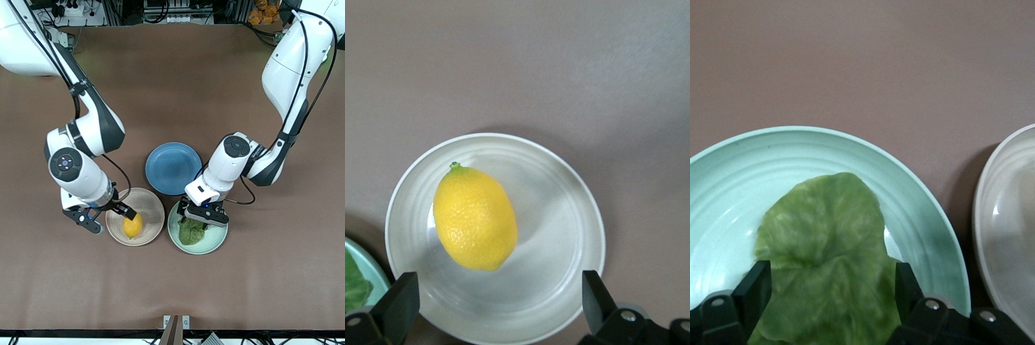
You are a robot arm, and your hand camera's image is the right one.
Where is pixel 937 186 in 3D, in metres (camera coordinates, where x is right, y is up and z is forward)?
(0.057, -0.011, 0.219)

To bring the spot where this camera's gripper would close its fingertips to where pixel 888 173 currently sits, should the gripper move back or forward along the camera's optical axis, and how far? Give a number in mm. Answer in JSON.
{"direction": "forward", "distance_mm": 27}

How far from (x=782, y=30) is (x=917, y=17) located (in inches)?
5.19

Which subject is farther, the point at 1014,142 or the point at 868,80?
the point at 868,80

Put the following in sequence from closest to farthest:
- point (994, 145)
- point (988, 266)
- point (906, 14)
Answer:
point (988, 266) → point (994, 145) → point (906, 14)

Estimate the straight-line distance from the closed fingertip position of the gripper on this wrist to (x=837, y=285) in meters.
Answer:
0.012

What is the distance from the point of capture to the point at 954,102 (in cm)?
25.0

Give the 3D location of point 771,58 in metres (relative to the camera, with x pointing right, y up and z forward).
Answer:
(-0.074, 0.093, 0.223)

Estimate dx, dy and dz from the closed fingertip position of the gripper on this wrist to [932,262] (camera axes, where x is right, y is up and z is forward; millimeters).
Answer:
(63, 6, 18)

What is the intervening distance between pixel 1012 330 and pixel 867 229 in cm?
8.7

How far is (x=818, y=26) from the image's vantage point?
0.245m

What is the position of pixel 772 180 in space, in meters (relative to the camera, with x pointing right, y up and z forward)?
(-0.060, -0.005, 0.182)

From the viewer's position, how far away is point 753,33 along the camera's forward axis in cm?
22.7

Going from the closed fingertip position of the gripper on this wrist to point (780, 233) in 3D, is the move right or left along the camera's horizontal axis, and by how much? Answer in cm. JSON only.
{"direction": "left", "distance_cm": 3.1}

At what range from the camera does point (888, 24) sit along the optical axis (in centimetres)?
26.3

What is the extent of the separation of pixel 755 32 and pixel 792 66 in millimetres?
44

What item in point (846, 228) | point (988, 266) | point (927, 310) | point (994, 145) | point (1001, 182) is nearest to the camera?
point (927, 310)

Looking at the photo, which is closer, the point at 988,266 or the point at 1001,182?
the point at 988,266

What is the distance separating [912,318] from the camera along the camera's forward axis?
0.331 feet

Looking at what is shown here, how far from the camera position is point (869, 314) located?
14.4 centimetres

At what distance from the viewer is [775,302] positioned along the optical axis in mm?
148

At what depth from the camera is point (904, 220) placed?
190 millimetres

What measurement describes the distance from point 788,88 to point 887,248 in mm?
143

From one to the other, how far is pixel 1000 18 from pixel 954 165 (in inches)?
7.41

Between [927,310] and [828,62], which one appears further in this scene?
[828,62]

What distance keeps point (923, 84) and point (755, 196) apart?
0.171 m

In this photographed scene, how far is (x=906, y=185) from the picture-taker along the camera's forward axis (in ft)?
0.618
